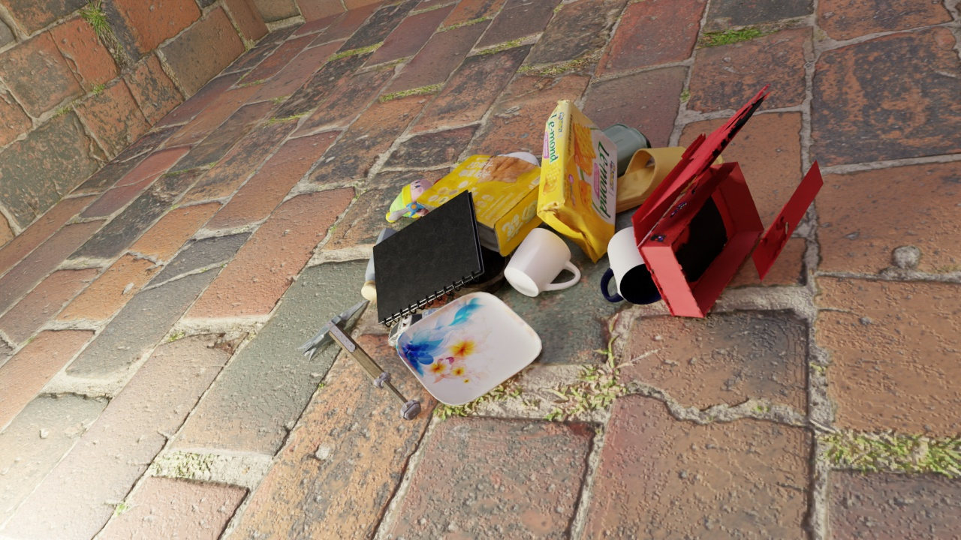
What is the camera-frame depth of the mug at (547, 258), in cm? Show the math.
Opposite edges: (523, 239), (578, 281)
Real size across the view ≈ 11.4 cm
Apparent size = √((578 - 523)² + (281 - 239)²) = 69 px
Focal length ≈ 690 px
Distance from the camera = focal length × real size / apparent size = 690 × 11.4 / 69 = 114.0 cm
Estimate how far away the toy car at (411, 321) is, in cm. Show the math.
Opposite edges: (392, 347), (437, 307)
Real size across the view ≈ 10.0 cm
Apparent size = √((437 - 392)² + (347 - 307)²) = 60 px
Distance from the camera = focal length × real size / apparent size = 690 × 10.0 / 60 = 115.0 cm
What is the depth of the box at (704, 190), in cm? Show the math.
Opposite edges: (769, 84), (637, 249)
Real size across the view ≈ 28.8 cm
Apparent size = √((769 - 637)² + (249 - 84)²) = 211 px
Distance from the camera = focal length × real size / apparent size = 690 × 28.8 / 211 = 94.2 cm
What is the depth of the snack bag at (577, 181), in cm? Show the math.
Opposite edges: (561, 100), (595, 262)
Real size across the view ≈ 27.7 cm
Apparent size = √((595 - 561)² + (262 - 100)²) = 166 px
Distance from the camera = focal length × real size / apparent size = 690 × 27.7 / 166 = 115.1 cm
